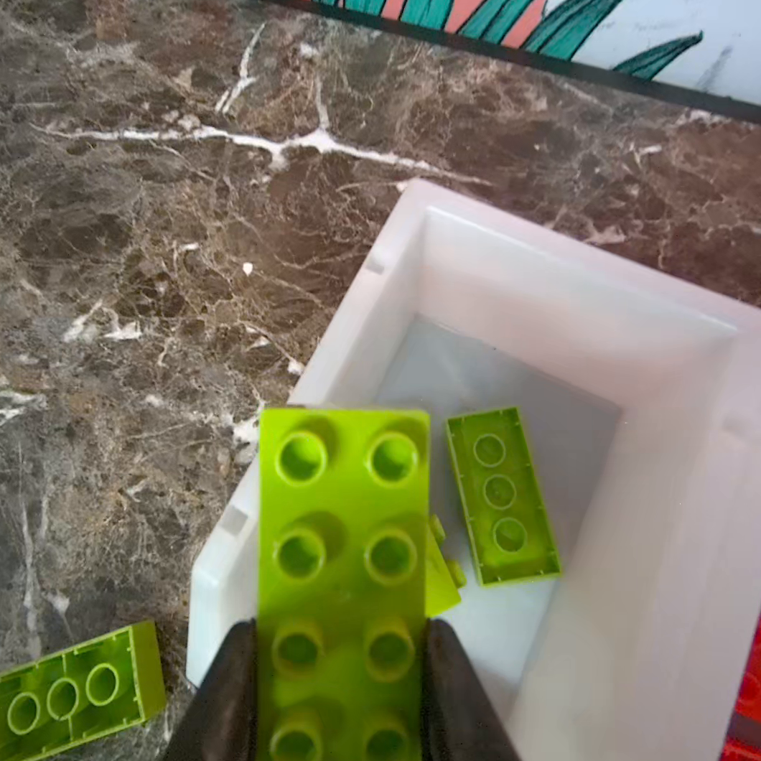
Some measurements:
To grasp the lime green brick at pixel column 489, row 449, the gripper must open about 0.031 m.
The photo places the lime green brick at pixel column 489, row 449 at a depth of 0.201 m.
